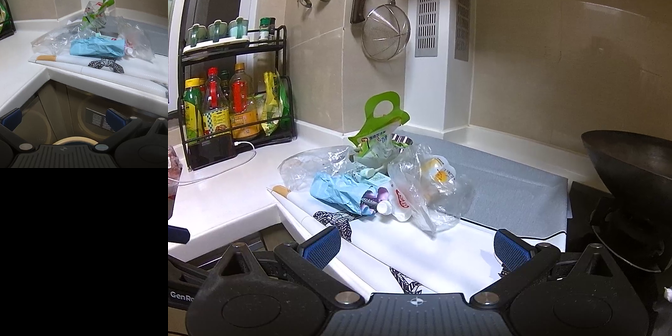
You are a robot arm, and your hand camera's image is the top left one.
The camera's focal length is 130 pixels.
Query: camera distance: the cabinet fronts at column 60, row 111 less than the spot at column 55, row 44?
Result: no
Query: For this image, determine the depth of the spot at column 152, row 18. Roughly is fine. Spell it out.
Result: fifty-seven centimetres
Query: From the camera, how far is the spot at column 68, row 15? Roughly is fine. Spell it out.
Result: fifty-two centimetres
Query: Tell me the distance between the cabinet fronts at column 60, row 111 and the spot at column 70, row 117. Roughly is fine. Spell it out.
Result: four centimetres
Query: If you measured from the camera, how much farther would the spot at column 12, row 33 be than the spot at column 106, row 105? Roughly is fine. Spell it out.
Result: twenty-seven centimetres
Query: distance camera the spot at column 70, row 117
Roughly is fine. Spell it out.
Result: forty centimetres
Query: distance from camera to the spot at column 70, row 0? Roughly is fine. Spell it out.
Result: forty-nine centimetres
